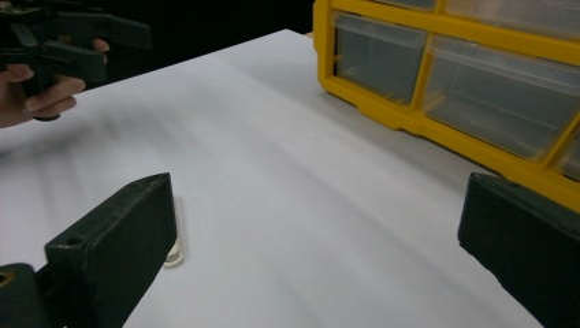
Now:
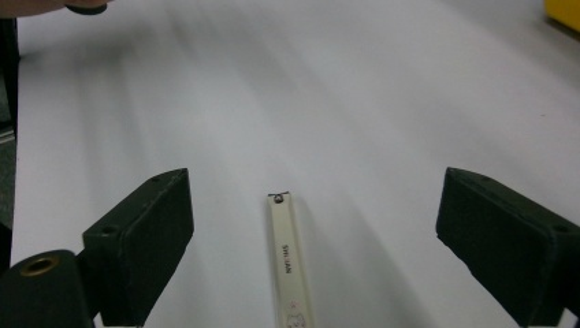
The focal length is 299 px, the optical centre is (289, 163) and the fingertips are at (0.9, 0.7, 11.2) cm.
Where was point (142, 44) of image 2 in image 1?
[84, 136]
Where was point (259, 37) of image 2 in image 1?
[161, 122]
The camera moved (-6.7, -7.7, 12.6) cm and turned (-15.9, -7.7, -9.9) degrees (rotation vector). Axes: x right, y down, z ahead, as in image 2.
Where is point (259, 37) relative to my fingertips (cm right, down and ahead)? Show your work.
Match in image 1: (161, 122)
Lens distortion: small
Without the rotation = (161, 122) rotated by (15.9, 7.7, 9.9) degrees = (214, 17)
Disparity in x = 214 - 259 = -45 px
Pixels from centre = 214 - 289 = -75 px
Depth = (focal length × move right - pixels from centre × move ahead) / disparity = (299 × (-6.7) - (-75) × 12.6) / (-45) = (-2003.3 - (-945)) / (-45) = -1058.3 / (-45) = 23.5 cm
Right of the camera = (x - centre x) × depth / focal length = (259 - 289) × 23.5 / 299 = -2.4 cm
Down from the camera = (y - centre y) × depth / focal length = (37 - 163) × 23.5 / 299 = -9.9 cm
From the fingertips = (right, down, depth) - fingertips = (-2.4, -9.9, 23.5) - (0.9, 0.7, 11.2) = (-3.3, -10.6, 12.3) cm
Between the fingers? no
